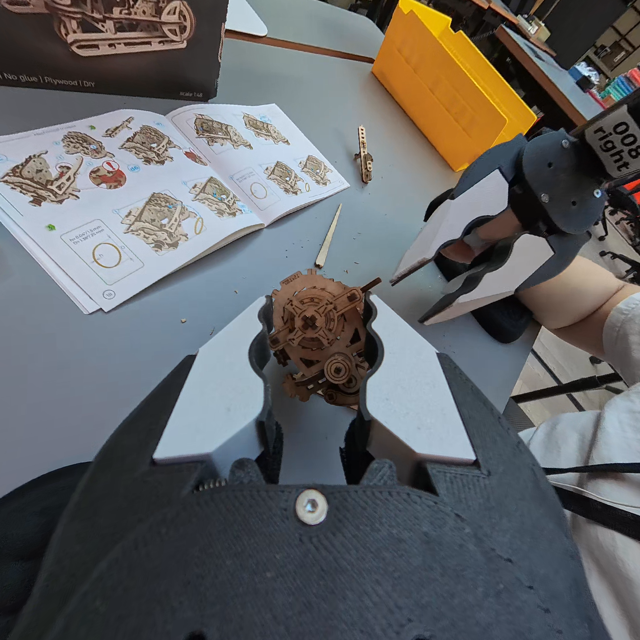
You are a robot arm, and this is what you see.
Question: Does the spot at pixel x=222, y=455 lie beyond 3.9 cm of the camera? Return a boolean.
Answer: True

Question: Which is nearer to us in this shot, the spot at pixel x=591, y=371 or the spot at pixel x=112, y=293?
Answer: The spot at pixel x=112, y=293

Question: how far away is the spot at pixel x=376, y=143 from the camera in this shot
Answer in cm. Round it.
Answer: 42 cm

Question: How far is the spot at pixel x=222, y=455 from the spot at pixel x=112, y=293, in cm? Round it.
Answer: 16 cm

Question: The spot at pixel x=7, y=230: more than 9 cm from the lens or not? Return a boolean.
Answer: True

